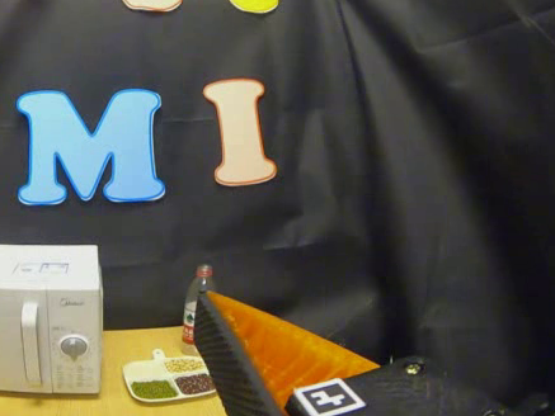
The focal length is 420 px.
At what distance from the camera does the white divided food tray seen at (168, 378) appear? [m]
About 0.653 meters from the camera.
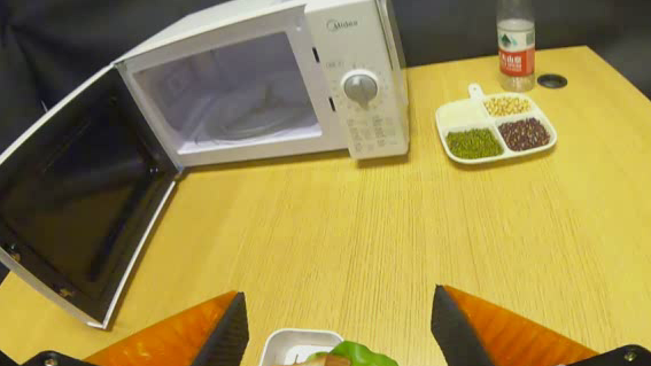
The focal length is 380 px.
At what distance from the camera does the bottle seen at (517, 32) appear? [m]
About 0.462 meters from the camera.
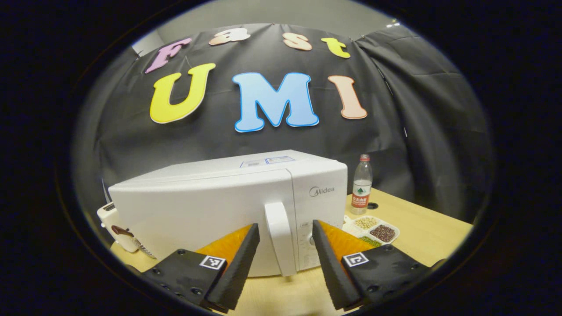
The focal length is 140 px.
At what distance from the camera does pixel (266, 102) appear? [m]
About 0.532 meters from the camera.
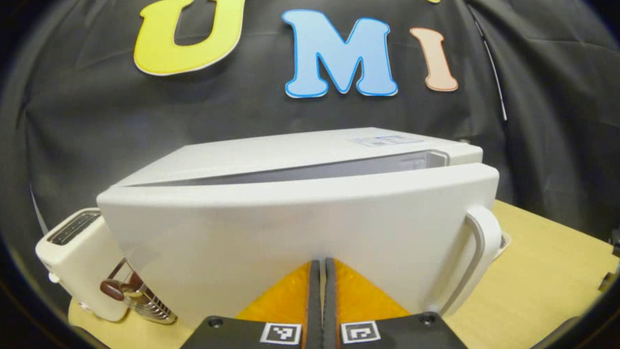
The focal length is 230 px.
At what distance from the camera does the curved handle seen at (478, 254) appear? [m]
About 0.125 meters from the camera.
